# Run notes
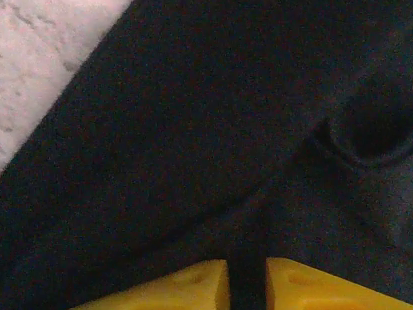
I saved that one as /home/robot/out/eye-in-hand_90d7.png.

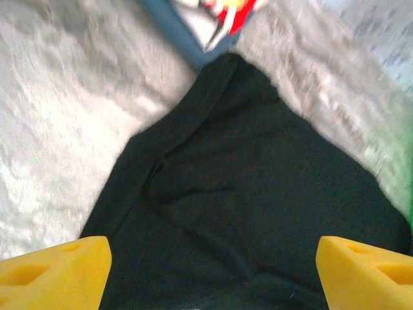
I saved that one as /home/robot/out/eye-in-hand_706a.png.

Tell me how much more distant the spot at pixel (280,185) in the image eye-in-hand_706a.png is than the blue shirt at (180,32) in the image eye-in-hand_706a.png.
9.2 centimetres

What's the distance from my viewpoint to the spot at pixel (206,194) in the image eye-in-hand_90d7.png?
8.6 centimetres

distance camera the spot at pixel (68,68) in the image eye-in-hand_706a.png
27.4 centimetres

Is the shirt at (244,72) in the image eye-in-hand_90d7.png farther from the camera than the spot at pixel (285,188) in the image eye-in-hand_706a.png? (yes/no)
No

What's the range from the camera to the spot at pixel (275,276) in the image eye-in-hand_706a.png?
36.5 centimetres

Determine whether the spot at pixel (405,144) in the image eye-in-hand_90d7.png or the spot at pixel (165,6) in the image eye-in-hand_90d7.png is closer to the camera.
The spot at pixel (165,6) in the image eye-in-hand_90d7.png

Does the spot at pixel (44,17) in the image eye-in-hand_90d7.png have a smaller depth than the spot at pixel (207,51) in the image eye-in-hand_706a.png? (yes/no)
Yes

